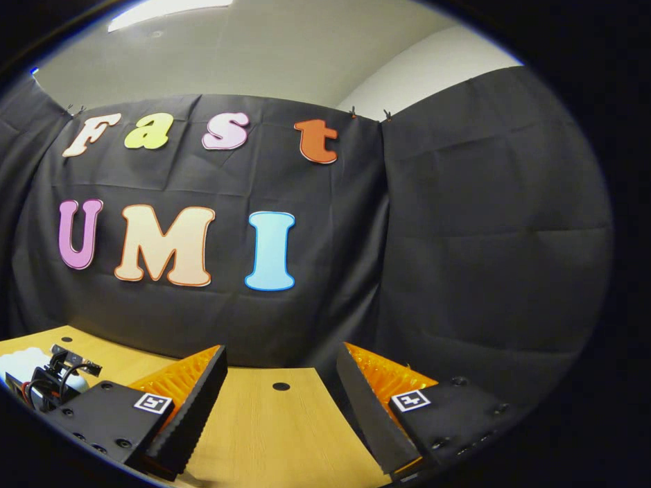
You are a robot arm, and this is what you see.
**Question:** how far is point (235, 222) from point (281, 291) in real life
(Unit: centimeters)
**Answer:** ~31.7 cm.

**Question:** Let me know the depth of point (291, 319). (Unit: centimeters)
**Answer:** ~74.3 cm.

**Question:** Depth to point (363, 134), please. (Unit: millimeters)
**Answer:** ~1021 mm.

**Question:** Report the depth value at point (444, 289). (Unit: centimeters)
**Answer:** ~67.3 cm.

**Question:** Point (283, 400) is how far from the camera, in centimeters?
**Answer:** ~49.1 cm.

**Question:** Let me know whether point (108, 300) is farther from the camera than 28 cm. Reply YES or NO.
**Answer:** YES.

